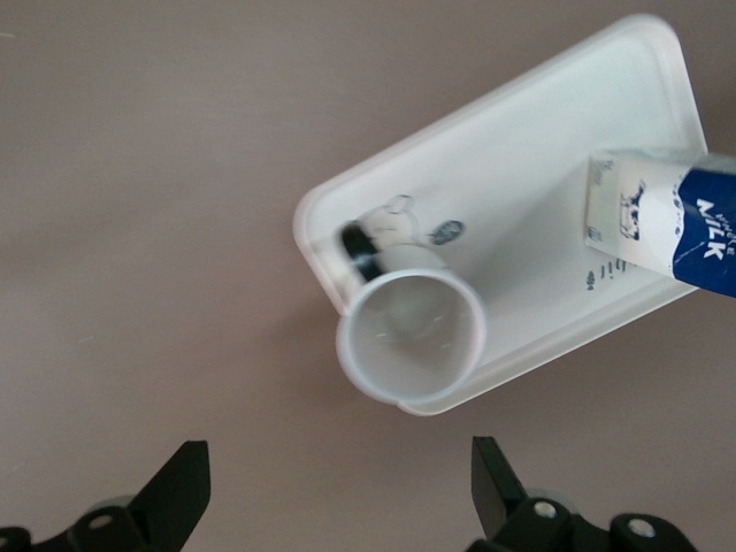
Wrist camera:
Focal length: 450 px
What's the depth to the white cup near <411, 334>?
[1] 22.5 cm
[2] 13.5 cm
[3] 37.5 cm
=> [3] 37.5 cm
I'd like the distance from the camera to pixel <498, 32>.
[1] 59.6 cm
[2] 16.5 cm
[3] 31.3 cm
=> [3] 31.3 cm
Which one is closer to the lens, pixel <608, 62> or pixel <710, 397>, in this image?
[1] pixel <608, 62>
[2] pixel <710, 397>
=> [1] pixel <608, 62>
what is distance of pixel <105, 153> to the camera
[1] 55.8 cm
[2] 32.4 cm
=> [2] 32.4 cm
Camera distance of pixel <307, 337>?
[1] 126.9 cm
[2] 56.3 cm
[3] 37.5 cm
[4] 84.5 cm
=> [3] 37.5 cm
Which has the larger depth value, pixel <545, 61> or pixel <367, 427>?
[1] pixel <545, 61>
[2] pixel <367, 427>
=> [2] pixel <367, 427>
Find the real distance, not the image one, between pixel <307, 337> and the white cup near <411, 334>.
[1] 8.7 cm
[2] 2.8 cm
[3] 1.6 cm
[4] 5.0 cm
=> [1] 8.7 cm
